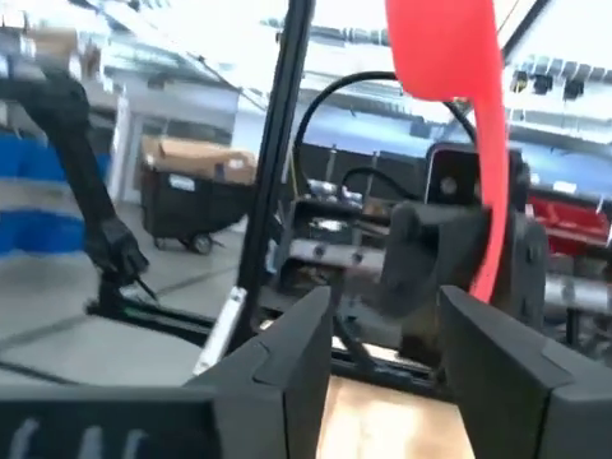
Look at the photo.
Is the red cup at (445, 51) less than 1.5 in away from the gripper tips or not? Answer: No
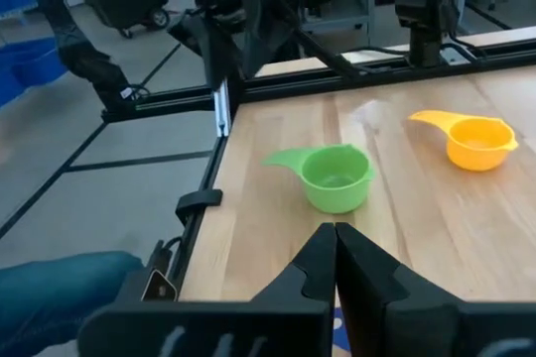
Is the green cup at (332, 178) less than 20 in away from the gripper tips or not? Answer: Yes
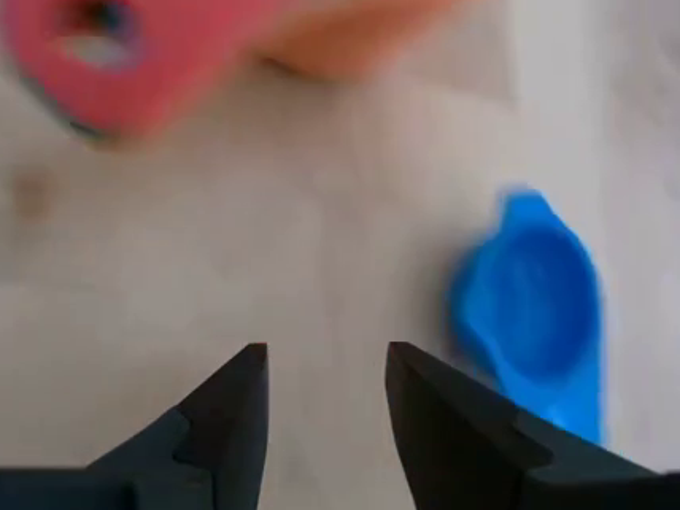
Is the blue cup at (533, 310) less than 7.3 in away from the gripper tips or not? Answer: Yes
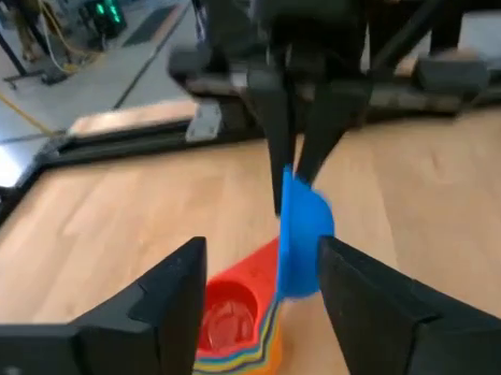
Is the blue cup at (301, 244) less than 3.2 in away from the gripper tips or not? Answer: Yes
